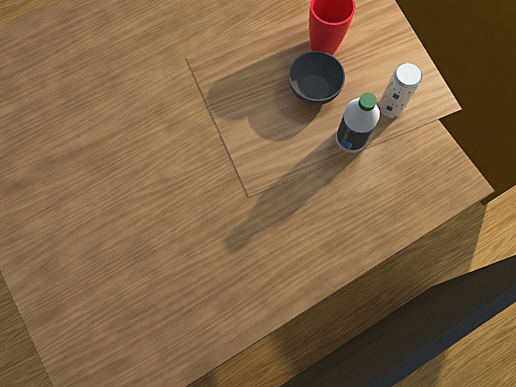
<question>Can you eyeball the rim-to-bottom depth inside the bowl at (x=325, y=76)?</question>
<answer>5.1 cm.</answer>
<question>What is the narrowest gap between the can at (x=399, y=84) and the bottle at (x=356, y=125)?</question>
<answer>5.4 cm.</answer>
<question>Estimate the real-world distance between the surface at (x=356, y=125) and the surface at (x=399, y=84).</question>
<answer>11.4 cm.</answer>
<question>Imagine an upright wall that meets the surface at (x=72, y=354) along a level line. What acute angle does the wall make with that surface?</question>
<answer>90°.</answer>
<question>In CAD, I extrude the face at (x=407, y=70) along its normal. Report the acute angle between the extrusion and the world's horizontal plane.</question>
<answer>90°.</answer>
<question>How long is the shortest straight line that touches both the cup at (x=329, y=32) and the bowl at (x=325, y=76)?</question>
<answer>1.4 cm.</answer>
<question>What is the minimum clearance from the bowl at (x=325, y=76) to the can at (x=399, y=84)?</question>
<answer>8.2 cm.</answer>
